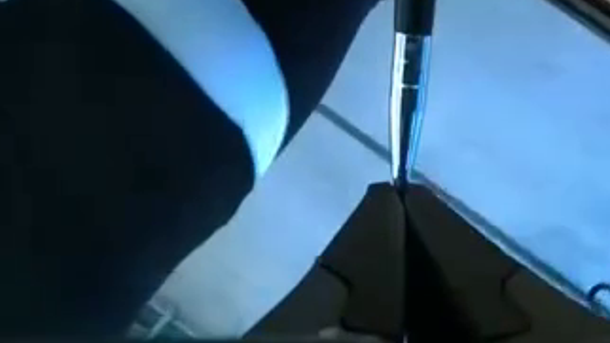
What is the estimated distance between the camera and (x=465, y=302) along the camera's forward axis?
0.067 meters

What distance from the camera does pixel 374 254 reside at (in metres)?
0.078

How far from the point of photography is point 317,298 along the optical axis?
0.222 feet

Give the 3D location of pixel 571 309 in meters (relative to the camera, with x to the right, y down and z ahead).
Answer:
(0.028, 0.014, 0.064)

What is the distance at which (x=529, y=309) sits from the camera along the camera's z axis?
6.4cm

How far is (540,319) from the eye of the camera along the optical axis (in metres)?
0.062

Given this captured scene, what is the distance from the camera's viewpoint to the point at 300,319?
63 millimetres

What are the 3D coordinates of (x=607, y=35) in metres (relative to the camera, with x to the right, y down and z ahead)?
(0.234, -0.105, 0.452)

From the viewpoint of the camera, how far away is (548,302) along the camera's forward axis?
2.57 inches

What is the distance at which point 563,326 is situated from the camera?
60 millimetres

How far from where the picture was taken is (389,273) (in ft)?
0.239

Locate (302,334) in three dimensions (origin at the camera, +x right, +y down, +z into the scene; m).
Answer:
(0.000, 0.015, 0.060)
